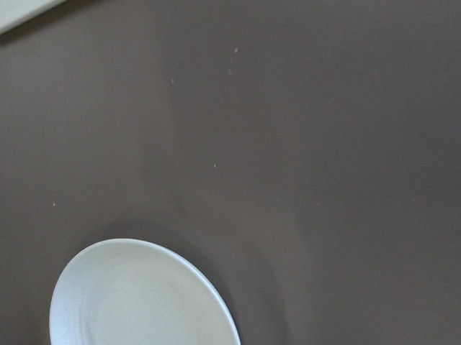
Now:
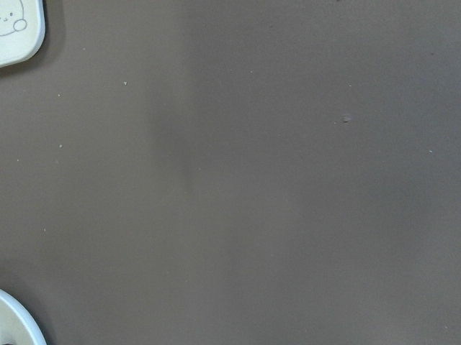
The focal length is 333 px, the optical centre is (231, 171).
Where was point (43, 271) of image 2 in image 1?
[215, 220]
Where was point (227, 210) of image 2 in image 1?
out of view
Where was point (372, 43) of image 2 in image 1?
out of view
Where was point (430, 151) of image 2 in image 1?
out of view
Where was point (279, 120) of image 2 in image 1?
out of view
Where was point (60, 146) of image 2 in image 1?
[236, 52]
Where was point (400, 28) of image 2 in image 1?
out of view
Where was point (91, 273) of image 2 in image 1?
[288, 215]
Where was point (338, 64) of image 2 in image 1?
out of view
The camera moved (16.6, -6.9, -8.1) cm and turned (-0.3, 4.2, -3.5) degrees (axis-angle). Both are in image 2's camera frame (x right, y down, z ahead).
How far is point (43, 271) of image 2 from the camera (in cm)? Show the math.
Same point in image 1: (215, 220)
Lens distortion: small
With the camera's turn undone = (215, 220) rotated by (0.3, -4.2, 3.5) degrees = (188, 217)
Parallax in x = 188 - 43 = 145 px
Pixels from centre = 188 - 231 = -43 px
Depth = (focal length × move right - pixels from centre × move ahead) / parallax = (333 × 16.6 - (-43) × (-8.1)) / 145 = (5527.8 - 348.3) / 145 = 5179.5 / 145 = 35.7 cm
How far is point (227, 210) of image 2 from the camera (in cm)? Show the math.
Same point in image 1: out of view, so can't triangulate
Depth ≈ 29.4 cm
